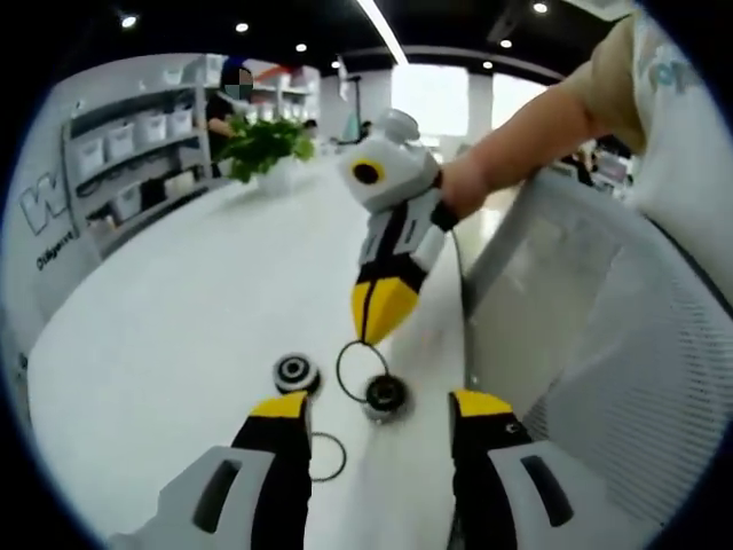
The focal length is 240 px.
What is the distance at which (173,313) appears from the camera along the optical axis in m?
0.283

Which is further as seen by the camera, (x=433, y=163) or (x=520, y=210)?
(x=520, y=210)

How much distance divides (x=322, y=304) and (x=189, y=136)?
7.965ft

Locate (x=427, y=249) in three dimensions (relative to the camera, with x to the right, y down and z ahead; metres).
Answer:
(0.038, -0.023, 0.172)

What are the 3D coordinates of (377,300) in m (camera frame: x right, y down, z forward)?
(0.001, 0.013, 0.169)

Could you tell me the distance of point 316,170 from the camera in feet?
3.749

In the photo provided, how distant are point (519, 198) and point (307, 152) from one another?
29.03 inches

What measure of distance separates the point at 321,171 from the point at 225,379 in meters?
1.109

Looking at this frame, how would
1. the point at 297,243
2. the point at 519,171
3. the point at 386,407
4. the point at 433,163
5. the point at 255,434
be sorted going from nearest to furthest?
1. the point at 255,434
2. the point at 386,407
3. the point at 433,163
4. the point at 519,171
5. the point at 297,243

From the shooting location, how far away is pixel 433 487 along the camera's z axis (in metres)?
0.129

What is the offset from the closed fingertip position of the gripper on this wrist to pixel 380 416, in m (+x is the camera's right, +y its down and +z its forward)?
(0.000, 0.047, 0.054)

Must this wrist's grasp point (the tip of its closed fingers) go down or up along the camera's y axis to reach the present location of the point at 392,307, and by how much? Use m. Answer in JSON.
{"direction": "up", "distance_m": 0.041}

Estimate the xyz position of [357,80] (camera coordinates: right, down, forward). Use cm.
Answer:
(-15.5, -175.0, 159.0)

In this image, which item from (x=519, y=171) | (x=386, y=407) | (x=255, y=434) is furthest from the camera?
(x=519, y=171)

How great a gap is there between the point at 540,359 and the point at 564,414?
6.3 centimetres

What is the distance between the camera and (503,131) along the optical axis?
0.689 ft

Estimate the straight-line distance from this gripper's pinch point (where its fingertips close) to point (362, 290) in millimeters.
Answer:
91

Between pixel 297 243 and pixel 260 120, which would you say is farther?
pixel 260 120

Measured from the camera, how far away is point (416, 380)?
212 mm

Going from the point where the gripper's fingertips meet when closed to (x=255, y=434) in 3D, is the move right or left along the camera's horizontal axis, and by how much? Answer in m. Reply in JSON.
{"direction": "left", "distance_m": 0.046}

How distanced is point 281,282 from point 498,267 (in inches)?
12.07

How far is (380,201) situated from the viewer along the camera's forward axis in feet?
0.702

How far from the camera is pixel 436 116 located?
3909mm

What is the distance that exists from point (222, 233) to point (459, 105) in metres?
5.055

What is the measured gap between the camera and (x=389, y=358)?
9.25 inches

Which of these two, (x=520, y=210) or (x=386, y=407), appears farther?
(x=520, y=210)

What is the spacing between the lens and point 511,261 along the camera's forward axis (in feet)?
0.895
